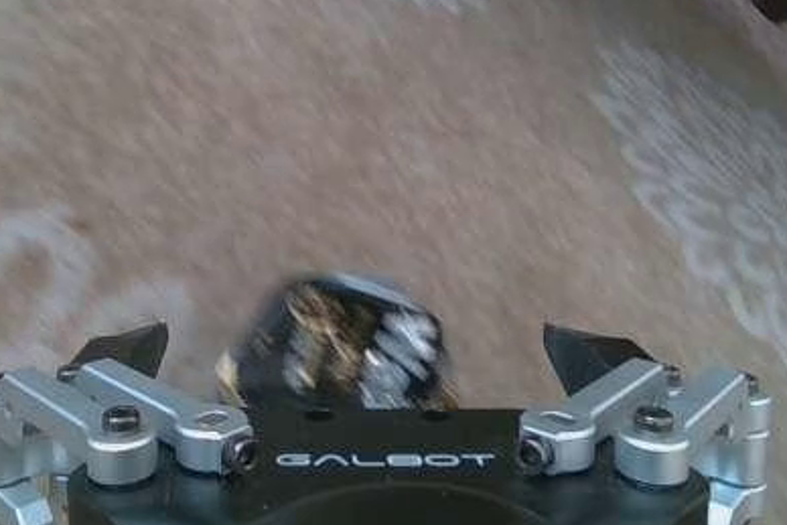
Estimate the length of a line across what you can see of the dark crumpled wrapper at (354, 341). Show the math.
Actual size ≈ 7.0 cm
Opposite edges: (240, 341), (443, 341)
Size in the image = 443 − 240 = 203 px
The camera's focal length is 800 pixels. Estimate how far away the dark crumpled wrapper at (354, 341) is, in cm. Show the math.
Distance from the camera = focal length × actual size / size in the image = 800 × 7.0 / 203 = 27.6 cm
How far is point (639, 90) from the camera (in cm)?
68.8
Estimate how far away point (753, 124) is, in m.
0.799
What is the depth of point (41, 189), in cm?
28.8
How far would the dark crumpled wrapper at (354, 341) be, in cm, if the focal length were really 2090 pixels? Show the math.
Distance from the camera = focal length × actual size / size in the image = 2090 × 7.0 / 203 = 72.1 cm
